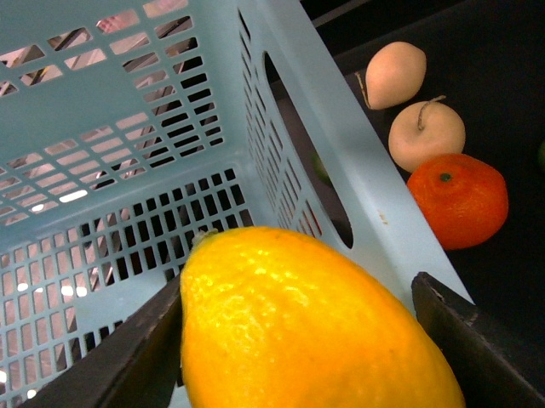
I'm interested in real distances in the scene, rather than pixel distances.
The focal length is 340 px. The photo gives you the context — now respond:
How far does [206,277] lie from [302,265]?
0.023 m

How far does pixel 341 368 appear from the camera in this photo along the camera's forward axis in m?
0.064

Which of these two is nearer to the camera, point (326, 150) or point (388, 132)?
point (326, 150)

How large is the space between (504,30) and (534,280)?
317mm

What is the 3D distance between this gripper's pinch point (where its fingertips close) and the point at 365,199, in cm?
3.8

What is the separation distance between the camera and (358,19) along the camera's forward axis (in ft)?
1.707

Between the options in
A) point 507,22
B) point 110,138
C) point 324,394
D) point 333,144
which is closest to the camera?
point 324,394

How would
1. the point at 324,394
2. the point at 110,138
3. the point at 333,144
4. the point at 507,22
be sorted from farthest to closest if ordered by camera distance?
the point at 507,22 → the point at 110,138 → the point at 333,144 → the point at 324,394

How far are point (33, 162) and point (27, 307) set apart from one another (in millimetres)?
135

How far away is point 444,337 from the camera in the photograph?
0.271 ft

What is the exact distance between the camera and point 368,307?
70 mm

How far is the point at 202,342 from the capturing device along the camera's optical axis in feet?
0.238

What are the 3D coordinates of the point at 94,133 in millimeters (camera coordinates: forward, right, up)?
(250, -132, 56)

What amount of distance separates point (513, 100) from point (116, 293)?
0.462 meters

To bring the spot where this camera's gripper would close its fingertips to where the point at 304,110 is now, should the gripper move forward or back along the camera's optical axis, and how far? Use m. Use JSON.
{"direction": "forward", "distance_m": 0.040}

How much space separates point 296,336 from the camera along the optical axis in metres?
0.066

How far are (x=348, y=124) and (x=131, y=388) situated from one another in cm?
10.6

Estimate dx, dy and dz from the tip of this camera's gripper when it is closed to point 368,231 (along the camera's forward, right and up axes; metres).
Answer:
(0.019, 0.026, 0.014)

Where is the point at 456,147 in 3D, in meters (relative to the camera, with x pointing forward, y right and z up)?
(0.353, 0.193, 0.064)

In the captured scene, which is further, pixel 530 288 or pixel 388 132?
pixel 388 132

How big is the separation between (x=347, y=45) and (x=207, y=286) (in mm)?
577

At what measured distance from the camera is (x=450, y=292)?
0.281 ft

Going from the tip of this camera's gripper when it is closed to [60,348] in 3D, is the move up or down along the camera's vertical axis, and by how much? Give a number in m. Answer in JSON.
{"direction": "down", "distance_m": 0.098}

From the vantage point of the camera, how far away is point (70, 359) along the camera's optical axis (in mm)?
283

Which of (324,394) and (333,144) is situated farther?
(333,144)

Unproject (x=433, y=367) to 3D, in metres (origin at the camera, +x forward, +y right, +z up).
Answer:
(0.068, 0.033, -0.032)

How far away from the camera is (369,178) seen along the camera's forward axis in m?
0.118
